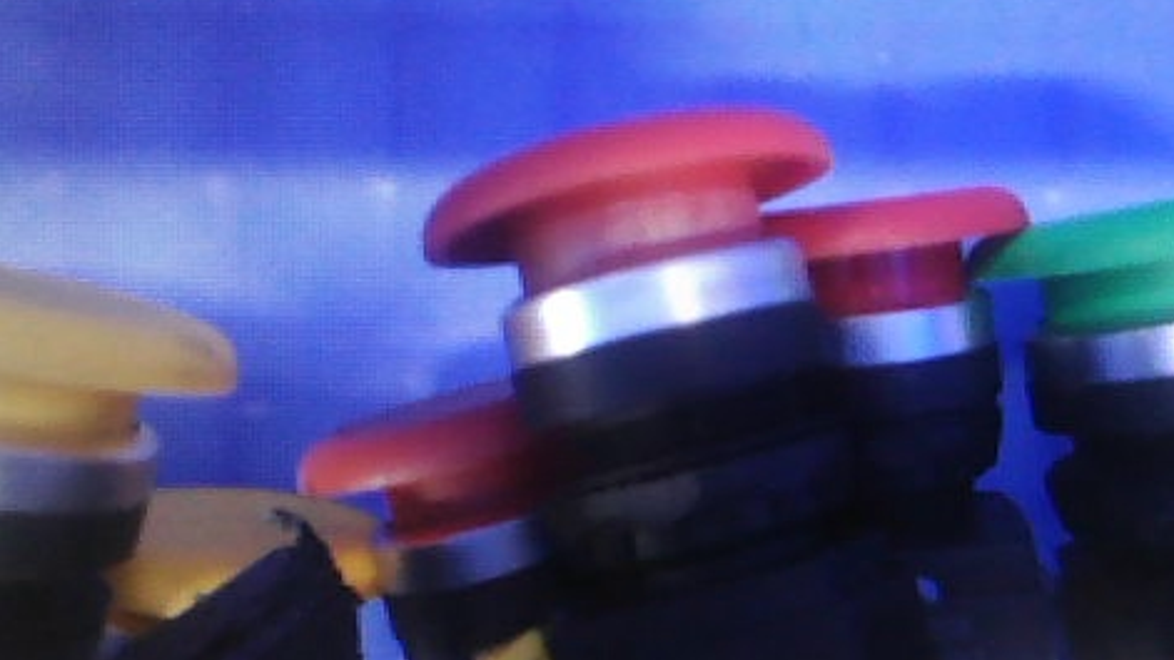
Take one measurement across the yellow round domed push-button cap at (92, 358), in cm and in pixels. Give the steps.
Real size ≈ 1.4 cm
Opposite edges: (81, 446), (101, 288)
Size in pixels = √((101 - 81)² + (446 - 288)²) = 159 px
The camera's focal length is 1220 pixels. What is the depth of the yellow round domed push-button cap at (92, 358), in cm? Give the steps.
Distance = focal length × real size / size in pixels = 1220 × 1.4 / 159 = 10.7 cm
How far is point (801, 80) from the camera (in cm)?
15.7
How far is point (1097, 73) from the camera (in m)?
0.155
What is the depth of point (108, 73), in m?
0.160
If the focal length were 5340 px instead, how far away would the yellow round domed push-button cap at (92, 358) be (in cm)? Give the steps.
Distance = focal length × real size / size in pixels = 5340 × 1.4 / 159 = 47.0 cm
